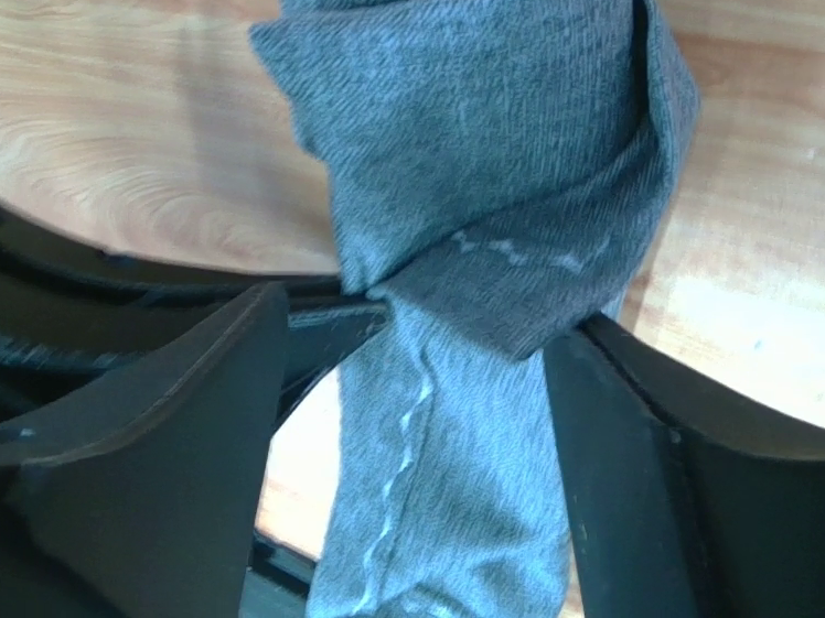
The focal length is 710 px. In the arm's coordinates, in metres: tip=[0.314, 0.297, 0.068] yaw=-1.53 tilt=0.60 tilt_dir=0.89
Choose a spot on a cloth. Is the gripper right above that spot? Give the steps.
Cloth: at (469, 54)
Where the gripper would land: (453, 251)
Offset right in the picture ≈ 0.004 m
Offset up in the picture ≈ 0.048 m
Picture right, in the arm's axes = (cos(yaw), sin(yaw)) = (cos(-1.53), sin(-1.53)) = (0.041, -0.999)
Picture up, in the arm's axes = (-sin(yaw), cos(yaw)) = (0.999, 0.041)
Move = offset right × picture right + offset up × picture up = 0.004 × (0.041, -0.999) + 0.048 × (0.999, 0.041) = (0.048, -0.002) m
Goal = tip + move = (0.314, 0.297) + (0.048, -0.002) = (0.362, 0.295) m
Length of the move = √(0.048² + (-0.002)²) = 0.048 m
Lined up (within 0.02 m)? 0.048 ≥ 0.02, so no
